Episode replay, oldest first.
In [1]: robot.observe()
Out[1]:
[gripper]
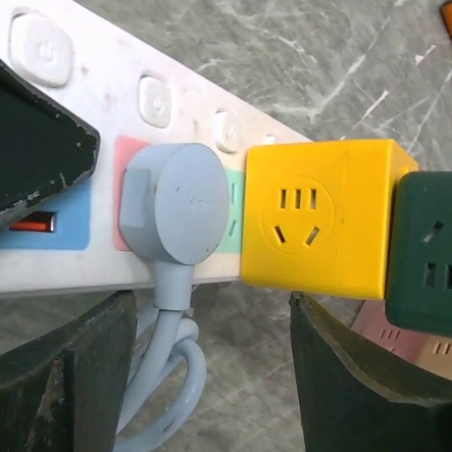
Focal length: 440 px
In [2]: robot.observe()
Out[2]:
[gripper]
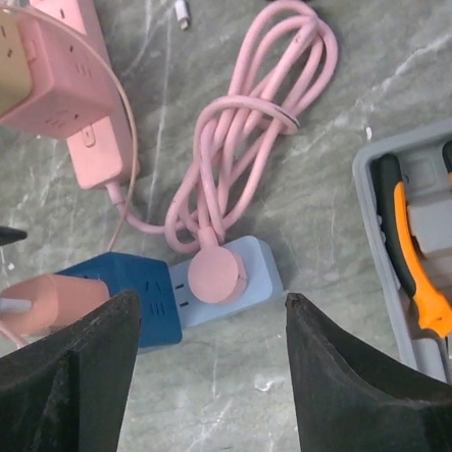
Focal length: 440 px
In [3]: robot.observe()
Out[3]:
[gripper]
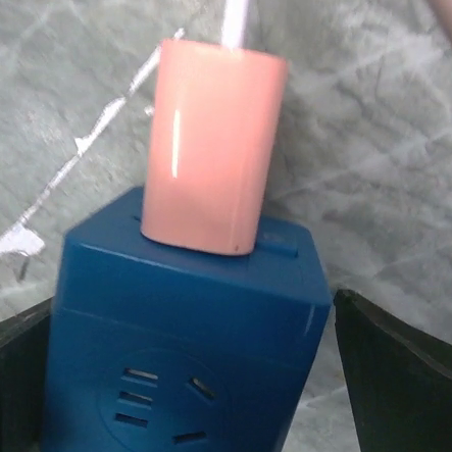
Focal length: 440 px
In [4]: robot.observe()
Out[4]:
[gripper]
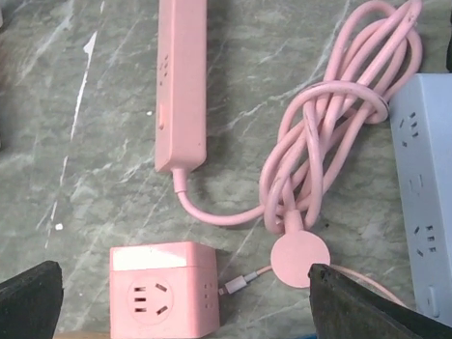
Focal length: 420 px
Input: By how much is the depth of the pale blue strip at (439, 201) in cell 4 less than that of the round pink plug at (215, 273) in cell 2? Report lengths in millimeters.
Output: 46 mm
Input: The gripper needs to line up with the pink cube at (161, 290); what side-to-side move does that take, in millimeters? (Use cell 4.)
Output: Left 18 mm
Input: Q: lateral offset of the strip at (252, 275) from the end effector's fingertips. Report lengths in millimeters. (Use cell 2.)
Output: Right 21 mm
